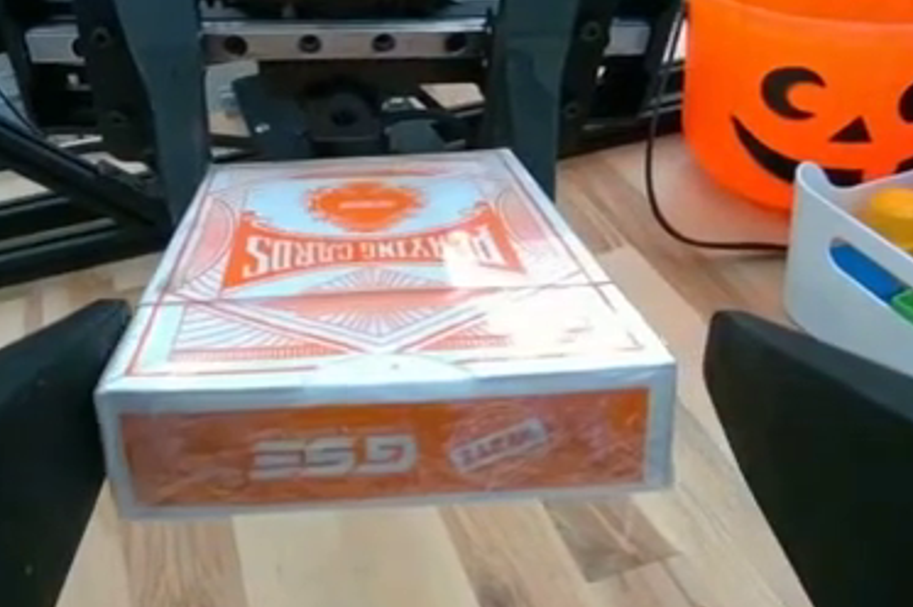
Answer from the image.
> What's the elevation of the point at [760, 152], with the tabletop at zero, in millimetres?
approximately 50 mm
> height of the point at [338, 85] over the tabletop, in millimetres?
approximately 207 mm
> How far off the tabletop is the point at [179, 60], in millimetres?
approximately 236 mm
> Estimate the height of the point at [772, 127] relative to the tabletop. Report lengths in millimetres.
approximately 69 mm
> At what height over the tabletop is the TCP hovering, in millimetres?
approximately 230 mm
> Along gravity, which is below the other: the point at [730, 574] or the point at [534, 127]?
the point at [730, 574]
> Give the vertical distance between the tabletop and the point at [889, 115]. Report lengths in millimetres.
approximately 84 mm
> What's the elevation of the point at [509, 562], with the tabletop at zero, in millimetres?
approximately 0 mm
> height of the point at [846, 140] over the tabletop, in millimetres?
approximately 68 mm
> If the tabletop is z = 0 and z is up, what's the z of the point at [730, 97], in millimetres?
approximately 77 mm
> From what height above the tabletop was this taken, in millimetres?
approximately 307 mm
